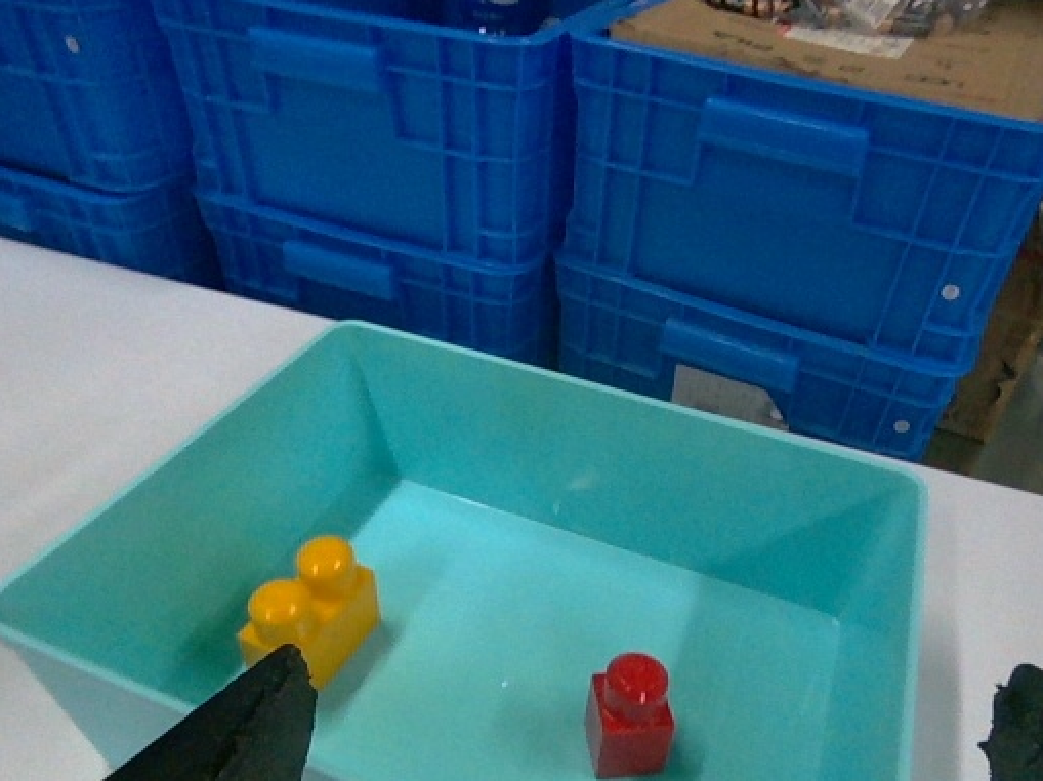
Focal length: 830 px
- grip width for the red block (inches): 1.4
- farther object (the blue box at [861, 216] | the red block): blue box
